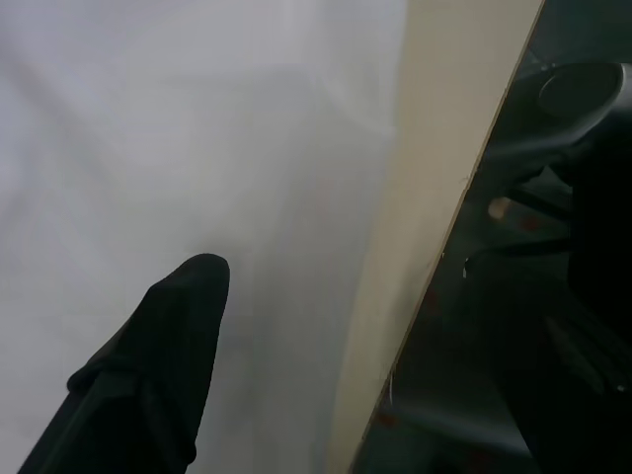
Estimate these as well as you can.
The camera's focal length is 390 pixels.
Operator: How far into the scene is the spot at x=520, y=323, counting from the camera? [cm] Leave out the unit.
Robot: 7.2
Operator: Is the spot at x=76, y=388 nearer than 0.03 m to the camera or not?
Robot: no
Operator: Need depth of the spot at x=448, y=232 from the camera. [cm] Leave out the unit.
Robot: 14.4
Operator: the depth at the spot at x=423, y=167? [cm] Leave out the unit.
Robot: 14.7
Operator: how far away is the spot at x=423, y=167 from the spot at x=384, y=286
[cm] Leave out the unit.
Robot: 4.8
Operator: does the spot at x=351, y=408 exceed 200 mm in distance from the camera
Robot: no
